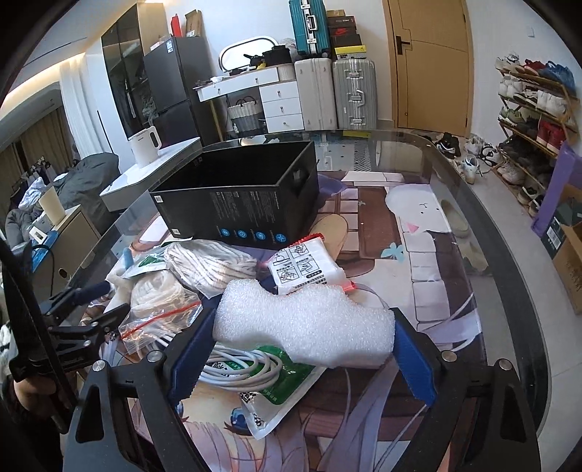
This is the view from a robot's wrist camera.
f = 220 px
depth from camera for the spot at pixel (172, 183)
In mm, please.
249 millimeters.
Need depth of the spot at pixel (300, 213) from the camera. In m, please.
0.227 meters.
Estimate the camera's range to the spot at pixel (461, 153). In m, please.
1.382 meters.
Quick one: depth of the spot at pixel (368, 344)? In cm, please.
9.1 centimeters.
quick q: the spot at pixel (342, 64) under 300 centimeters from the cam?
Yes.
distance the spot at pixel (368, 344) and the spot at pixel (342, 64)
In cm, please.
193.5 centimeters.
